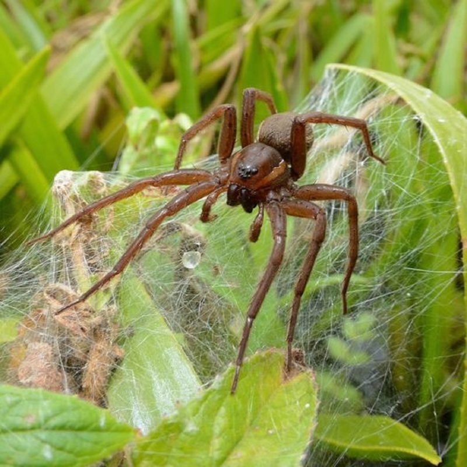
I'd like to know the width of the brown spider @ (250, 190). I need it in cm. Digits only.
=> 5.6
